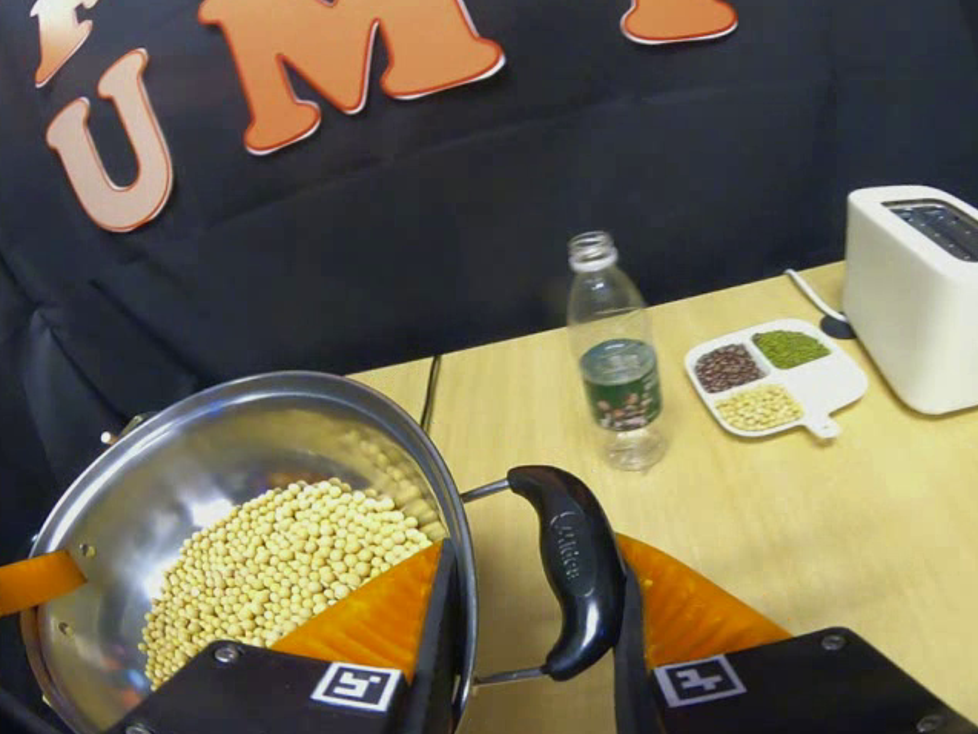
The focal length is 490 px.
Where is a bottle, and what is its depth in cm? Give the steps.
Position in the image: (610, 333)
Edges: (576, 358), (651, 344)
Size in the image = √((651 - 576)² + (358 - 344)²) = 76 px
Real size ≈ 5.8 cm
Distance from the camera = focal length · real size / size in the image = 490 · 5.8 / 76 = 37.4 cm
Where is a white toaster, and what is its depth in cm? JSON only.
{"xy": [917, 307], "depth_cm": 30.9}
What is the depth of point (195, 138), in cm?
56.7
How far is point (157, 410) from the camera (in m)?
0.818
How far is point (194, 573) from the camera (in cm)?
18.7
